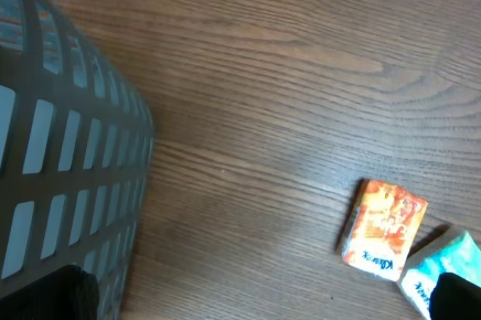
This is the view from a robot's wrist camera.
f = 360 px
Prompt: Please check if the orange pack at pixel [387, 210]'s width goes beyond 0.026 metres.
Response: Yes.

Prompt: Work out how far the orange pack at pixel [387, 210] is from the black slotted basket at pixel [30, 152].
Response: It's about 0.266 metres.

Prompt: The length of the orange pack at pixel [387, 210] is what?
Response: I make the orange pack at pixel [387, 210] about 0.077 metres.

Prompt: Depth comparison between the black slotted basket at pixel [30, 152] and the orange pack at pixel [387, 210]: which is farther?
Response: I'd go with the orange pack.

